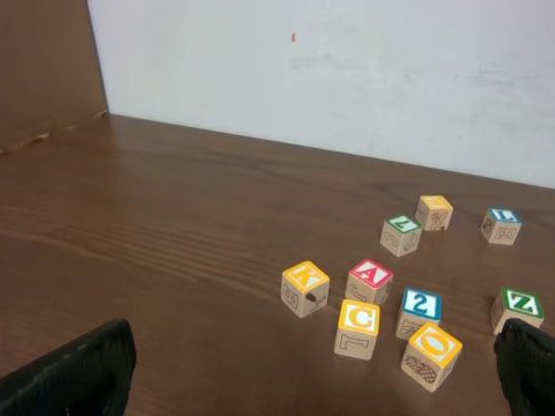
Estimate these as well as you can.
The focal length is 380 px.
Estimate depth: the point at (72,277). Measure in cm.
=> I'd say 35.2 centimeters.
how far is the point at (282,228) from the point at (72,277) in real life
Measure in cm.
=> I get 20.8 centimeters.
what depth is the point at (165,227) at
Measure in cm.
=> I'd say 42.4 centimeters.
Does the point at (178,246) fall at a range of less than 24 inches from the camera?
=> Yes.
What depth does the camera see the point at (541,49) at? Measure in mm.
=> Estimated at 460 millimeters.
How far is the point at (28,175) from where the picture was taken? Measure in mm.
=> Roughly 515 millimeters from the viewpoint.
